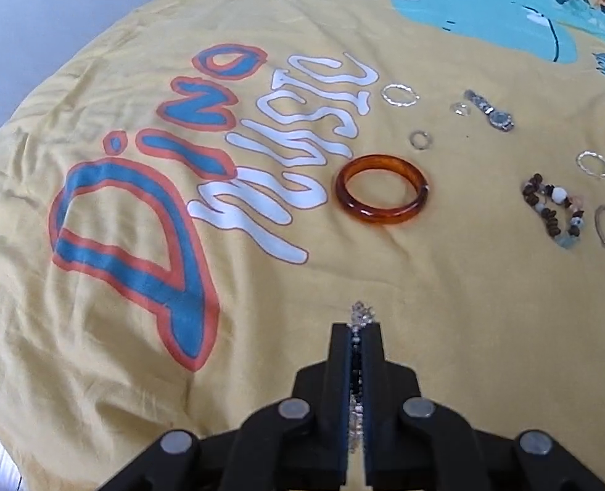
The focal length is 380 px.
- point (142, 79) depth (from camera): 0.448m.
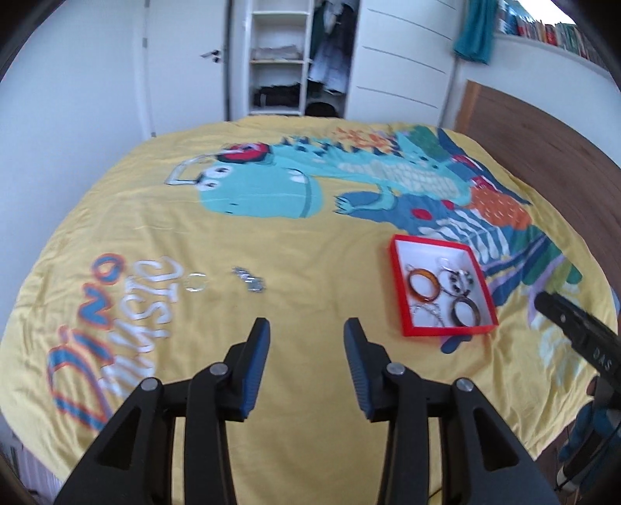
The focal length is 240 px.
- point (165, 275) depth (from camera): 0.384m.
